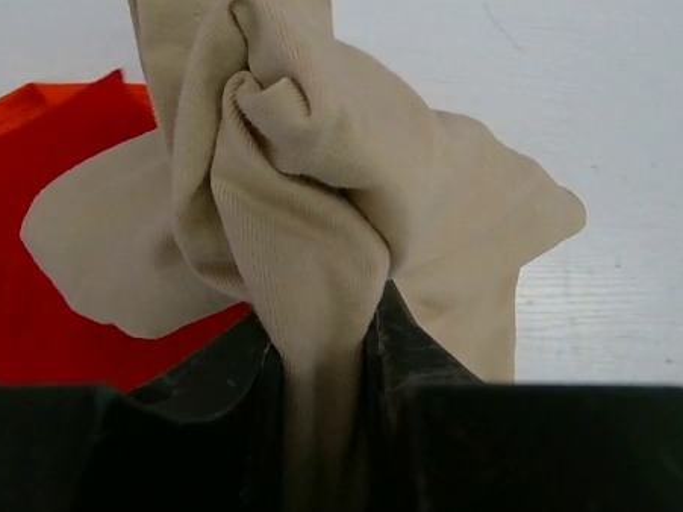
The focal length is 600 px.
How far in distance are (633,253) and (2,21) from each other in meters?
0.406

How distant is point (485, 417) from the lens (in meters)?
0.034

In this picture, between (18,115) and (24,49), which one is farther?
(24,49)

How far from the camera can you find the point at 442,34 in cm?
36.1

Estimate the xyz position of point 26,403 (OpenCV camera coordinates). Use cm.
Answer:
(-1.8, 0.9, 3.6)

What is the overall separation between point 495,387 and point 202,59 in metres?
0.105

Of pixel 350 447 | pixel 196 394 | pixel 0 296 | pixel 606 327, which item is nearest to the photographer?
pixel 196 394

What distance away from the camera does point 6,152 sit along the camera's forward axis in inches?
10.98

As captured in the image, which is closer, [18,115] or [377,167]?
[377,167]

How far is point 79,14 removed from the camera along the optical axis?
355 millimetres

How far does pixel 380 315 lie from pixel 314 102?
4.2 centimetres

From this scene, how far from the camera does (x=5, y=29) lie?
1.159ft

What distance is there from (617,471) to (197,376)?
0.065 meters

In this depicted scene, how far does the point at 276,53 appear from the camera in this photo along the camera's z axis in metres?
0.115

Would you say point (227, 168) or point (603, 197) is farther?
point (603, 197)

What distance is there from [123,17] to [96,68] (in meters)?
0.036

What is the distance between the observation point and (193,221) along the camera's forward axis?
0.407 ft

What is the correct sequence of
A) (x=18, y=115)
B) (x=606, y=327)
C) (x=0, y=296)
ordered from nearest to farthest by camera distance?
(x=0, y=296)
(x=18, y=115)
(x=606, y=327)

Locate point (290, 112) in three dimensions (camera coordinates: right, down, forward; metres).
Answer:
(-0.009, -0.026, 0.108)

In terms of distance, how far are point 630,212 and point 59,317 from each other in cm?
31.9

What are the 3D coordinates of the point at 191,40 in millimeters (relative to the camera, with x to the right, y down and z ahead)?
(-34, -50, 135)

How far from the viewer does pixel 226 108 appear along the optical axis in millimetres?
116

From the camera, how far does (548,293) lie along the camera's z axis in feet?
1.145
